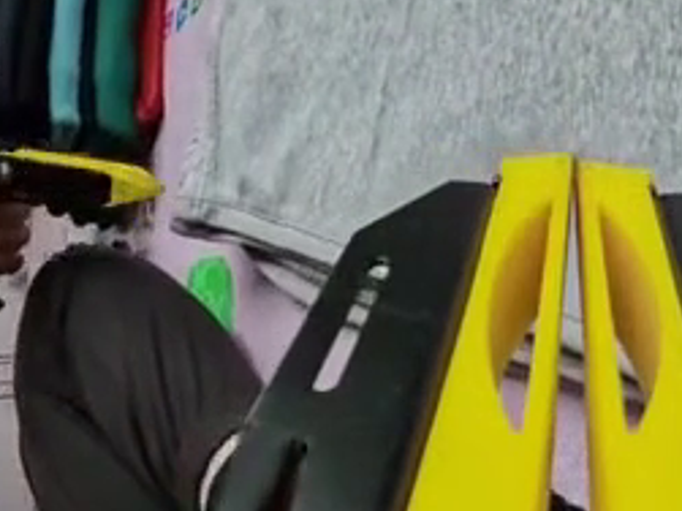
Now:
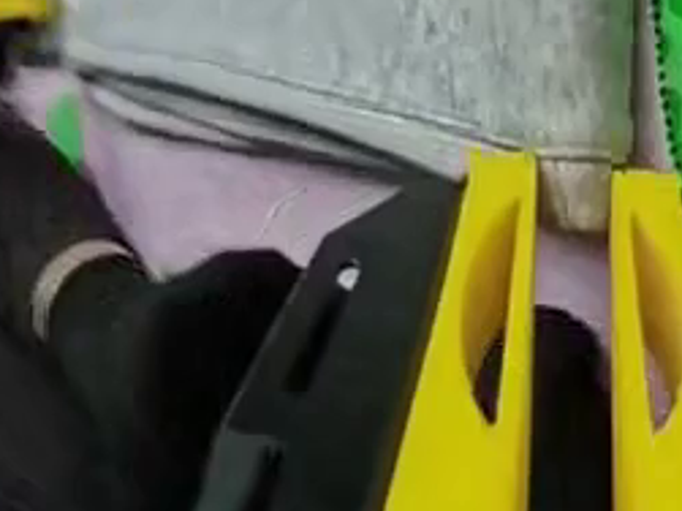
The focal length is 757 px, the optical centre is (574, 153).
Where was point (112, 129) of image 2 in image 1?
[287, 310]
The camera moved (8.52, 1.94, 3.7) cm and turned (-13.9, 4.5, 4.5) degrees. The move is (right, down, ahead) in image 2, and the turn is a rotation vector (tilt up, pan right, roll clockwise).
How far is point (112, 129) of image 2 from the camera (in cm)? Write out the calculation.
Same point in image 1: (287, 310)
Lens distortion: too large to triangulate
Depth ≈ 52.6 cm
